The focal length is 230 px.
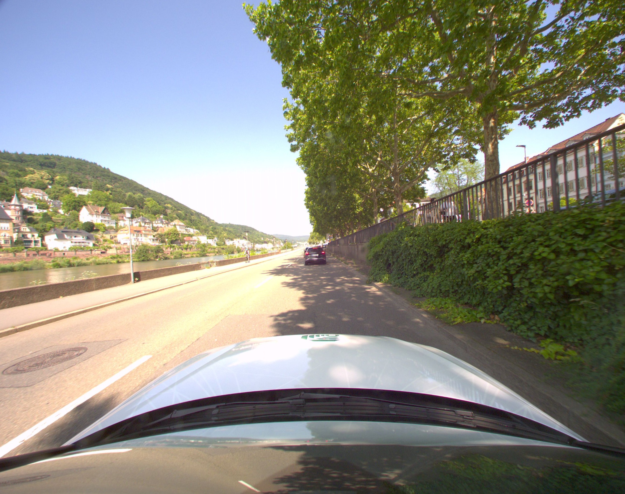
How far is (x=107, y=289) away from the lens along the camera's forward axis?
11.0m

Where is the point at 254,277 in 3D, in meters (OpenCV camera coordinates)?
(-3.47, 1.74, 13.00)

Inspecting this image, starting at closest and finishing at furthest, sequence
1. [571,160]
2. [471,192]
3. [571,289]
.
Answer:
[571,289], [571,160], [471,192]

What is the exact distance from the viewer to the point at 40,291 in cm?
837

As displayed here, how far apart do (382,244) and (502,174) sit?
519 centimetres

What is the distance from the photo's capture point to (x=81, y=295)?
9.50 metres

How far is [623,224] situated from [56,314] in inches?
447

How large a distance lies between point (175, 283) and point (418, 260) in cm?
1178

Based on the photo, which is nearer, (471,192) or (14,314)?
(471,192)

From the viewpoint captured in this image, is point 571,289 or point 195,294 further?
point 195,294

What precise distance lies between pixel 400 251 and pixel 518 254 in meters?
4.33

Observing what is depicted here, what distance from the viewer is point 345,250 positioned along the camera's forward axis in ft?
91.2

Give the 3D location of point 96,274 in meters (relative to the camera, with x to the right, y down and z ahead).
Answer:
(-11.01, 1.43, 11.70)

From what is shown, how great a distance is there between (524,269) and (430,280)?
121 inches

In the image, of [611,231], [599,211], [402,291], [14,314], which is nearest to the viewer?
[611,231]

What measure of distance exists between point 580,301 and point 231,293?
8.25 m

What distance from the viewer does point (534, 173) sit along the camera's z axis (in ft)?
11.9

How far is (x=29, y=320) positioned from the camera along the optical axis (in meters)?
5.99

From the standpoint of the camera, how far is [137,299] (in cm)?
866

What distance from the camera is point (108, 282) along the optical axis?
36.4 feet

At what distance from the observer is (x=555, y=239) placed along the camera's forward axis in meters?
2.81

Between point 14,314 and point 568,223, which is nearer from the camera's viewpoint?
point 568,223

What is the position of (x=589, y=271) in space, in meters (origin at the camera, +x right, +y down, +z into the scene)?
(2.88, 0.26, 2.47)
